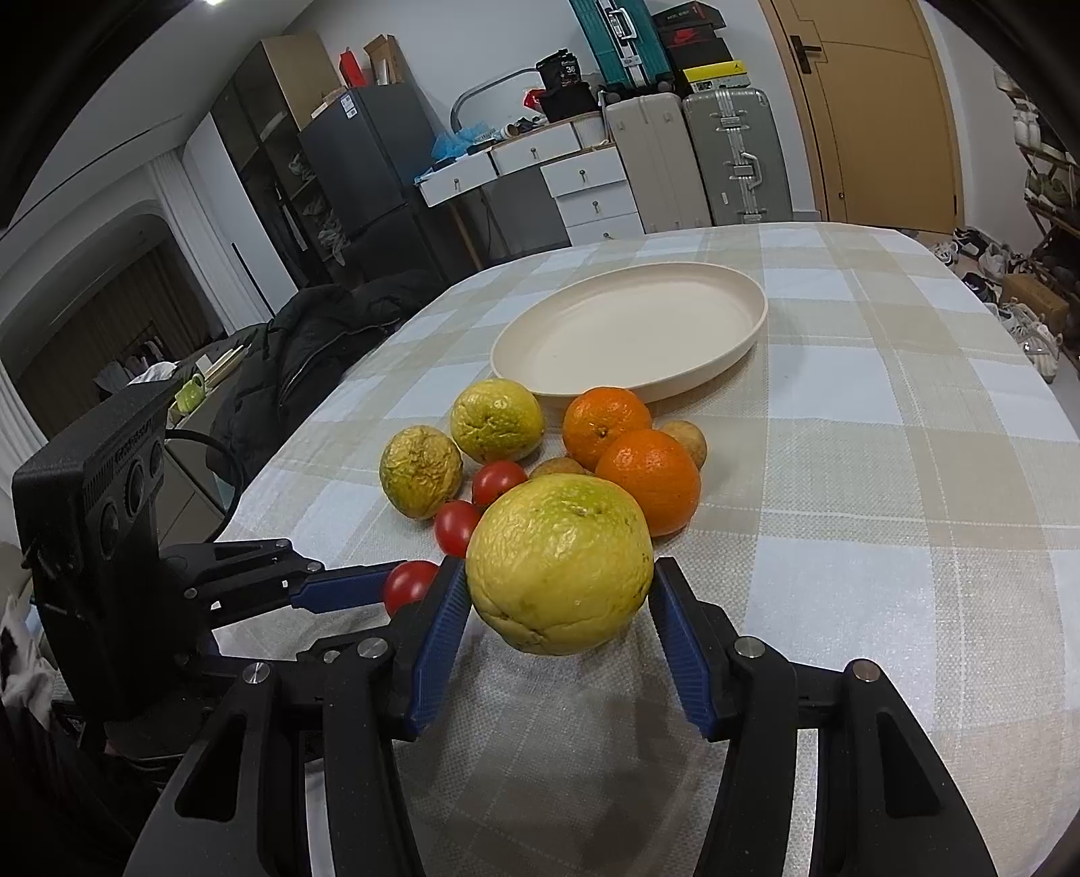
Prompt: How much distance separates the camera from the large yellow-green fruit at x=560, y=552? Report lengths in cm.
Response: About 10.5 cm.

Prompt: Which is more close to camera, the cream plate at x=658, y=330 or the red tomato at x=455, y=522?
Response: The red tomato.

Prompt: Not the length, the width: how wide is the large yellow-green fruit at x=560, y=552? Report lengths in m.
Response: About 0.053 m.

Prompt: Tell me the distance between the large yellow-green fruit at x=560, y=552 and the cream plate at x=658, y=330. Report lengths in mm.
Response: About 247 mm.

